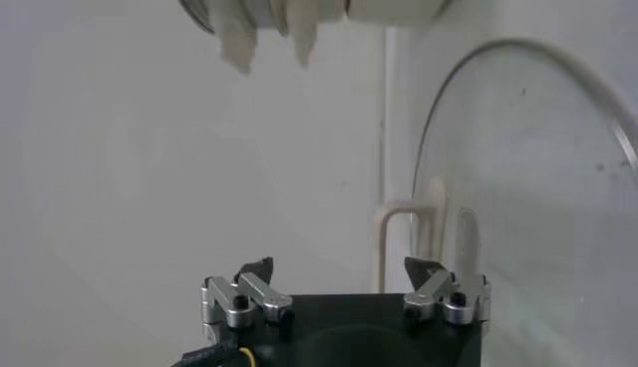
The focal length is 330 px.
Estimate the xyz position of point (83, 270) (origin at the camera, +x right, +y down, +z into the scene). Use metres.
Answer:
(-0.459, 0.161, 0.623)

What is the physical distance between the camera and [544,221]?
167 mm

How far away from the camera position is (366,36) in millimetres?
570

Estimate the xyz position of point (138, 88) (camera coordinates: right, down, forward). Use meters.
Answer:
(-0.330, -0.176, 0.582)

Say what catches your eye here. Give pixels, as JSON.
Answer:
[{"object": "handle", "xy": [424, 224]}]

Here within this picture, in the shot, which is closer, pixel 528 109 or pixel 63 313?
pixel 528 109

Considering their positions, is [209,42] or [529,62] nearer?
[529,62]

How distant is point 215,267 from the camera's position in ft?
2.039

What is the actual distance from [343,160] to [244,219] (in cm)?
21.4

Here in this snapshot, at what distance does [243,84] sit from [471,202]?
0.461 metres

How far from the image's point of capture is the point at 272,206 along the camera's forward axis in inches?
23.90

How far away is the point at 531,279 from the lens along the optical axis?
178 mm

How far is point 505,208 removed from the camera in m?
0.202

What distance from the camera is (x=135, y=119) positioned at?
588 millimetres

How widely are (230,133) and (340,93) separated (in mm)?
210

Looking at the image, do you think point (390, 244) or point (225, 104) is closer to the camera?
point (390, 244)

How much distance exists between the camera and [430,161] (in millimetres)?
328

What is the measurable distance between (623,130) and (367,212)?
488 mm
